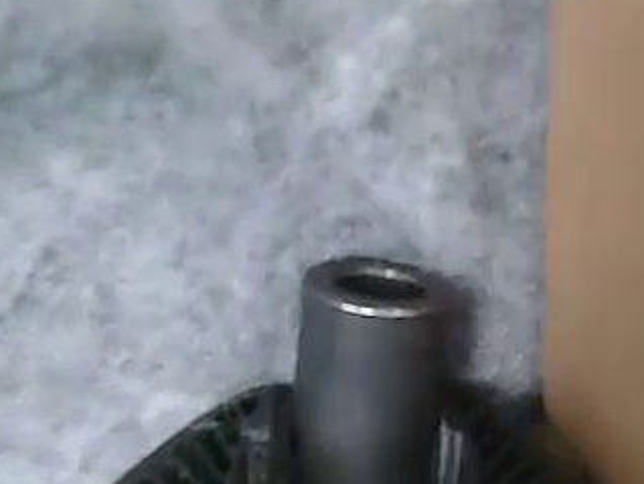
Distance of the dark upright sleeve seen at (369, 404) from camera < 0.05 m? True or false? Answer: false
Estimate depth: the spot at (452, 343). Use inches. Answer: Maybe 5.0 in.
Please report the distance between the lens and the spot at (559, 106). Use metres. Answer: About 0.115 m from the camera.
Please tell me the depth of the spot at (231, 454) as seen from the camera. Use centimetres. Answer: About 10.7 cm.
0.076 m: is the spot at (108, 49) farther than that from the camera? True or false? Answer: true
